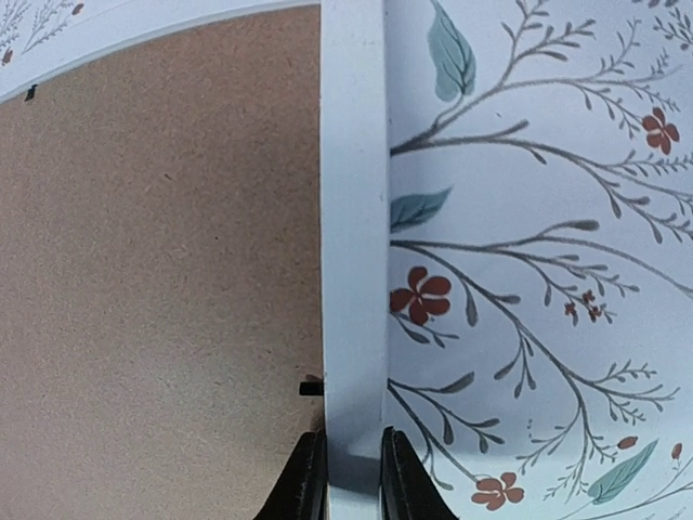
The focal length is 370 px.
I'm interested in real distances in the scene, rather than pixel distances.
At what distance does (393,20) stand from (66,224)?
124mm

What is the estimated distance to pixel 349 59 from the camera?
0.283 feet

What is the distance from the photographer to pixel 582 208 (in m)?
0.086

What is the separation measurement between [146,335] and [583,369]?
134 mm

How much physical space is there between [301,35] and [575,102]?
3.05 inches

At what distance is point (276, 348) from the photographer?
0.097 m

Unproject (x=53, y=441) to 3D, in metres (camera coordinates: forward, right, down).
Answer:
(0.120, -0.139, 0.086)

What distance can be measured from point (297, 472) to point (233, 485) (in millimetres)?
56

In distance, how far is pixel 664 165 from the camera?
0.080 meters

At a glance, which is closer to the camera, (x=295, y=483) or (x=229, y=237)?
(x=295, y=483)

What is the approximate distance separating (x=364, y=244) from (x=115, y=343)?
0.089 metres

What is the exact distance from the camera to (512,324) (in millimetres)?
93

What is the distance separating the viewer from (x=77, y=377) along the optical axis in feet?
0.361

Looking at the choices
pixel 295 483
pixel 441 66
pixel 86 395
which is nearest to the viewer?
pixel 295 483

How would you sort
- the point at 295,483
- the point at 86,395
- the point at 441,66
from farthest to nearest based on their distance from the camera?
the point at 86,395, the point at 441,66, the point at 295,483

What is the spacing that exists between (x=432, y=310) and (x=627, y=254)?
0.199ft

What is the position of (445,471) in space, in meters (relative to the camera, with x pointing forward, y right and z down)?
(0.102, 0.031, 0.068)

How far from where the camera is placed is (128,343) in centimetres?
10.4

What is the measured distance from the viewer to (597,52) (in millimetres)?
79

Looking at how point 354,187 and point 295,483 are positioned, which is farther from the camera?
point 354,187

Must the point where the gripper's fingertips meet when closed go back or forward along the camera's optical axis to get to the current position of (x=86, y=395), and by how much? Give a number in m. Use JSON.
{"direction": "forward", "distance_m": 0.017}

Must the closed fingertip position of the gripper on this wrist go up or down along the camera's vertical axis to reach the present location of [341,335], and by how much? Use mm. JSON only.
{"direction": "up", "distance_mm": 32}

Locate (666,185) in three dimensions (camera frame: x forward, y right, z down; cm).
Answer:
(8.1, 9.5, -2.2)

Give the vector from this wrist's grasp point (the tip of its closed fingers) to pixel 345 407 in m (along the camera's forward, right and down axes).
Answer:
(0.002, -0.002, -0.012)

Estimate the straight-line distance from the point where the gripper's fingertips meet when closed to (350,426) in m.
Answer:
0.006

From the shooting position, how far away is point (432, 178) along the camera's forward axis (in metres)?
0.092
